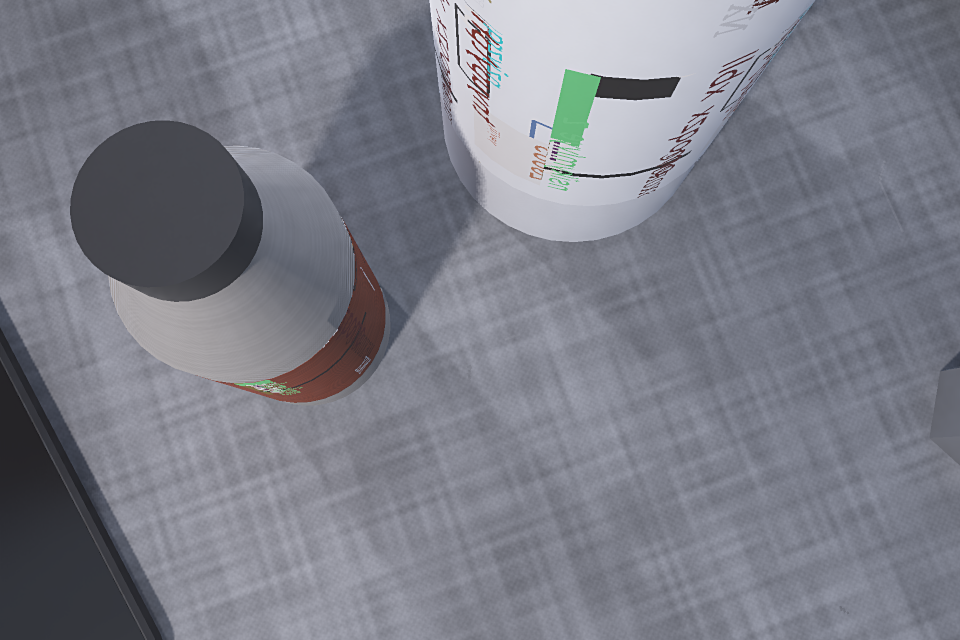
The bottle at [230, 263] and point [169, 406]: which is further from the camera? Point [169, 406].
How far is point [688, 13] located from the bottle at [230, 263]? ~8.9 cm.
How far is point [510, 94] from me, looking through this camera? ~18.3 cm.
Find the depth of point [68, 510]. ~25.5 cm.
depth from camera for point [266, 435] ~26.7 cm.
